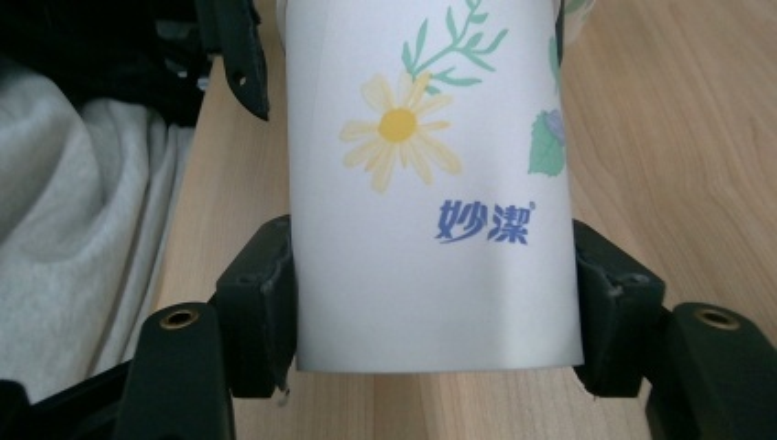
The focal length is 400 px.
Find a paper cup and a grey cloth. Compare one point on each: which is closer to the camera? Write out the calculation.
Paper cup: at (433, 220), depth ≈ 7.0 cm
Grey cloth: at (92, 158), depth ≈ 22.9 cm
Compare the depths: 7.0 < 22.9
Closer: paper cup
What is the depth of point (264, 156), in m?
0.250
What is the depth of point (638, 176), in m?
0.225
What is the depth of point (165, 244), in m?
0.225
